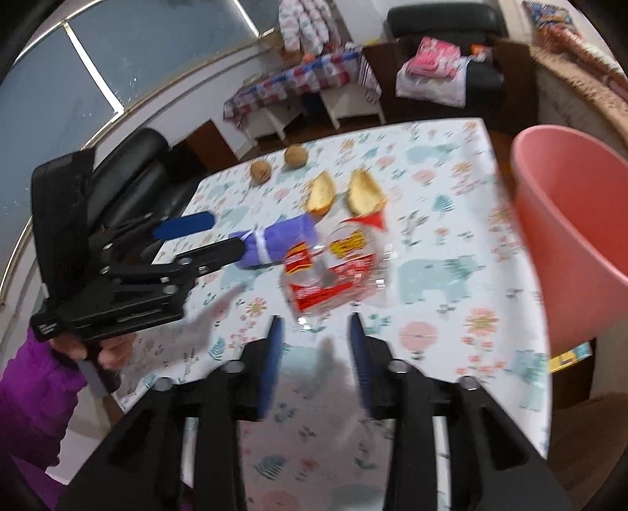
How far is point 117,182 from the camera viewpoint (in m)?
1.04

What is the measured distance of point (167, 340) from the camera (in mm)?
233

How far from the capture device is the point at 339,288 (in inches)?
6.87

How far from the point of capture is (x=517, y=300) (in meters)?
0.12

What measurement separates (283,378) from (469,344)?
0.427 ft

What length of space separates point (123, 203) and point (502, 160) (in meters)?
2.01

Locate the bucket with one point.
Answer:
(569,220)

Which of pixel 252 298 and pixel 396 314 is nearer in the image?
pixel 396 314

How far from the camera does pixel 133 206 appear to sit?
3.606ft

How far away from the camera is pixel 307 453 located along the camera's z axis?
0.388ft

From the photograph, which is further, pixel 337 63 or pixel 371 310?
pixel 337 63

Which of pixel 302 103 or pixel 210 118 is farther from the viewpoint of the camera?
pixel 302 103

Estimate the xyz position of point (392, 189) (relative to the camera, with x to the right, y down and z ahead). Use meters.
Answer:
(0.080, -0.073, 0.235)

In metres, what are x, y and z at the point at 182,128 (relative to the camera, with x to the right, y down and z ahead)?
(-1.029, -1.016, 1.470)

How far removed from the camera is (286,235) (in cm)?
21.3

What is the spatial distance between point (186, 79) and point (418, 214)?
6.844ft

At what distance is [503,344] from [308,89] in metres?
1.66

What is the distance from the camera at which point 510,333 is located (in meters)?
0.11

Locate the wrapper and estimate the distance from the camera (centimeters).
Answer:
(334, 275), 17.9 centimeters
